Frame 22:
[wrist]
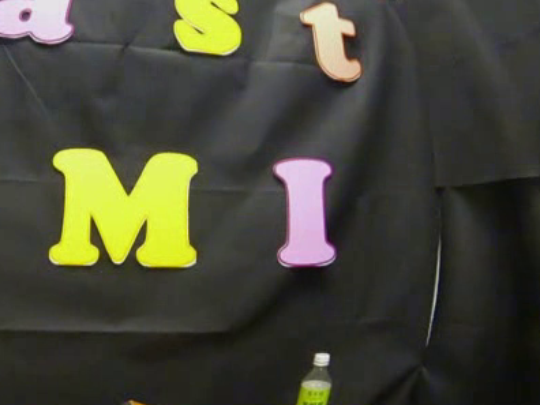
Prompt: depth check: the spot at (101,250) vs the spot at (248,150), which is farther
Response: The spot at (248,150)

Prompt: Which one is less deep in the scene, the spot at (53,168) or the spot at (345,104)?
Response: The spot at (53,168)

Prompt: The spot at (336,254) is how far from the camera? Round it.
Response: 120 cm

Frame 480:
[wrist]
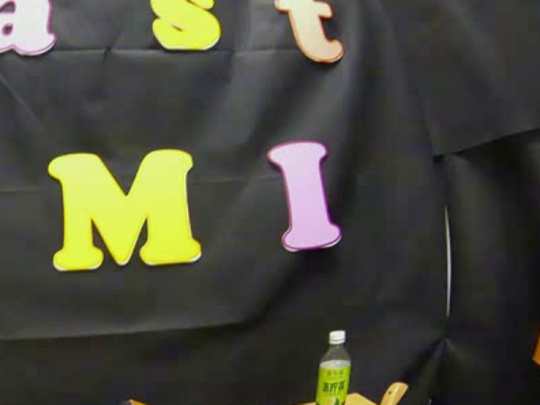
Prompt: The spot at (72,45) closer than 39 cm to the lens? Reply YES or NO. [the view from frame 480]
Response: NO

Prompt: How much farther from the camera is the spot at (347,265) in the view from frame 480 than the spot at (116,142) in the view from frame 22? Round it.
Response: 21 cm

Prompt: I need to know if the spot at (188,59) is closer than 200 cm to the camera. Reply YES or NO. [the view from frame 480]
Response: YES

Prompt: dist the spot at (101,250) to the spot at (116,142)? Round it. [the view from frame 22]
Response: 29 cm

